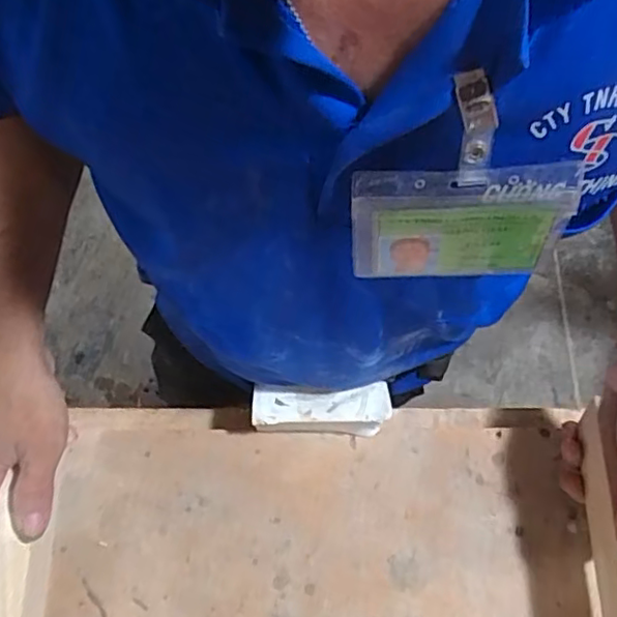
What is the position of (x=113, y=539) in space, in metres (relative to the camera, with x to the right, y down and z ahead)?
(-0.174, 0.206, 0.563)

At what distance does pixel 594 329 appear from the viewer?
5.097 ft

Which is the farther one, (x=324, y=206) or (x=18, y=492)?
(x=18, y=492)

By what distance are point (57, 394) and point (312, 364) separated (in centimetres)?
19.4

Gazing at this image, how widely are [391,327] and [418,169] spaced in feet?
0.539

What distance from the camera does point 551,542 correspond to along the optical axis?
56.6cm

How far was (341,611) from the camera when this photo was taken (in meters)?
0.544

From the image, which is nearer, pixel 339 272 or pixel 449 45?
pixel 449 45

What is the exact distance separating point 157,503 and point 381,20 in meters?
0.472

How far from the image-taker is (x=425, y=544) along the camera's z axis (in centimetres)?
56.3

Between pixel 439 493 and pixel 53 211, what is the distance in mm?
411

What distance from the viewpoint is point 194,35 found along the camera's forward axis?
23.7 centimetres

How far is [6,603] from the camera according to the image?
0.456m

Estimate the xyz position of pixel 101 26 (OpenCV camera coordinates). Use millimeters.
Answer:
(-82, -112, 252)

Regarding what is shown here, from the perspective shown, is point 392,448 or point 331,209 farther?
point 392,448

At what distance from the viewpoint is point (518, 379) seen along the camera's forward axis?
4.903 ft

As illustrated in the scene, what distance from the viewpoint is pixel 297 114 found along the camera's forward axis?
25.5 centimetres

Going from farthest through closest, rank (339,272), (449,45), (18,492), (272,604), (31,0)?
(272,604) > (18,492) > (339,272) > (31,0) > (449,45)

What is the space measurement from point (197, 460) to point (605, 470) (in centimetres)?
34.9

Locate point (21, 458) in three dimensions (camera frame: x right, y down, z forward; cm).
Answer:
(-21.1, 11.0, 46.5)

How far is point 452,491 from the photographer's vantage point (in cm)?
58.0

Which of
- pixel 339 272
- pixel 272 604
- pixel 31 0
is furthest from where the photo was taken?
pixel 272 604

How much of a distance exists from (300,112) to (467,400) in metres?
1.314
